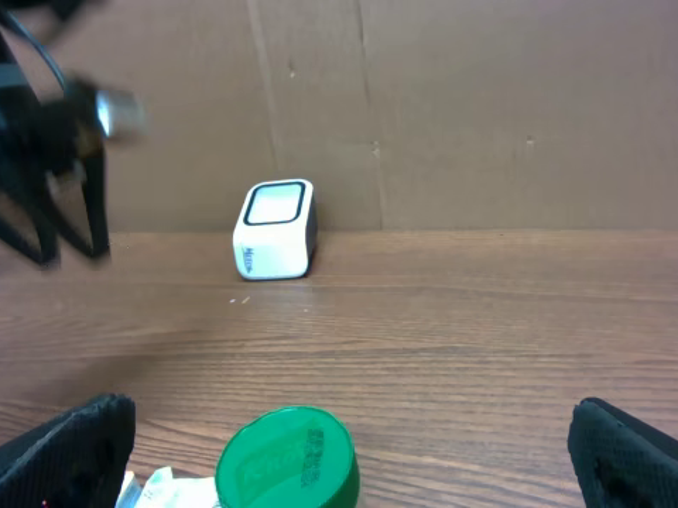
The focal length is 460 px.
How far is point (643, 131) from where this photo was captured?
49.6 cm

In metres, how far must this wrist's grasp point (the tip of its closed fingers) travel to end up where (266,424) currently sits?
0.16

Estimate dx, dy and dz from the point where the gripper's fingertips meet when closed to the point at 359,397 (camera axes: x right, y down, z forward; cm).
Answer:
(1.4, 7.8, 26.5)

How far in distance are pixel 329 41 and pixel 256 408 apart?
0.44 meters

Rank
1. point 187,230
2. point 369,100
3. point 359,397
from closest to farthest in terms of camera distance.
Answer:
1. point 359,397
2. point 369,100
3. point 187,230

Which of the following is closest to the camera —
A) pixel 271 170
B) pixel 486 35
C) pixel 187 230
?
pixel 486 35

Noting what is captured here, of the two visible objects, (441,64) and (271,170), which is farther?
(271,170)

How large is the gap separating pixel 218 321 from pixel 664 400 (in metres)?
0.40

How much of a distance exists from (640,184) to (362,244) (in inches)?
13.45

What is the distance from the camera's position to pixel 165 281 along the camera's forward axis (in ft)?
1.96

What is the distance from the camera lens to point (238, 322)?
0.48 metres

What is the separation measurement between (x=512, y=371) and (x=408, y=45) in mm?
387

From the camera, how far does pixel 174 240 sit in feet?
2.38

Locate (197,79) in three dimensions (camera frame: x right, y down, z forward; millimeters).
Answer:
(-198, -244, 644)

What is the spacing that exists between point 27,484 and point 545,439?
306 mm

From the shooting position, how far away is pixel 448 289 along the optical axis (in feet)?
1.58

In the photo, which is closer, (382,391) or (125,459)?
(125,459)

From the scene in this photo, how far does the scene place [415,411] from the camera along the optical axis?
1.106 feet

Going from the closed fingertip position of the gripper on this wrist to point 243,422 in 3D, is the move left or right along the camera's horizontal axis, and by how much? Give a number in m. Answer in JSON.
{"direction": "left", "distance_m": 0.076}

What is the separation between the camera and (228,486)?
20.7 cm

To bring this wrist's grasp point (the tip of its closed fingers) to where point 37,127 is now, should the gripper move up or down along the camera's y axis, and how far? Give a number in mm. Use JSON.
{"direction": "up", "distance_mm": 107}

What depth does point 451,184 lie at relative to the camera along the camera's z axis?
59.0cm

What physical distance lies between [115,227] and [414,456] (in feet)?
2.32

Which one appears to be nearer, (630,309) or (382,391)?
(382,391)

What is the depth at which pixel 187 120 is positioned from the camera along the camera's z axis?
678 mm

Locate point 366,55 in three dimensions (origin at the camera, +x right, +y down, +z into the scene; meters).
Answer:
(0.034, -0.242, 0.556)

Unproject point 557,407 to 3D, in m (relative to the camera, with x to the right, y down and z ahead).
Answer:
(0.156, 0.109, 0.320)
